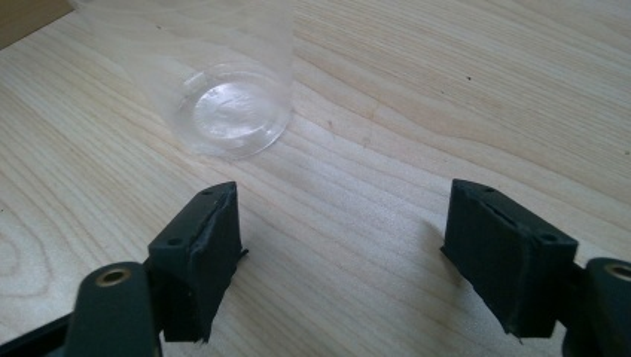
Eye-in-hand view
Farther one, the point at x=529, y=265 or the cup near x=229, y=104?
The cup near x=229, y=104
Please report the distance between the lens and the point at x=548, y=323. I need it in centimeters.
Around 6.3cm
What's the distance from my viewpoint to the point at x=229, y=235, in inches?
Around 3.2in
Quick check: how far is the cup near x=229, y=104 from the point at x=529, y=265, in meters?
Around 0.097m
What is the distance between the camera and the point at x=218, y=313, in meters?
Around 0.095m
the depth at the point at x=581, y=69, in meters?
Around 0.146m
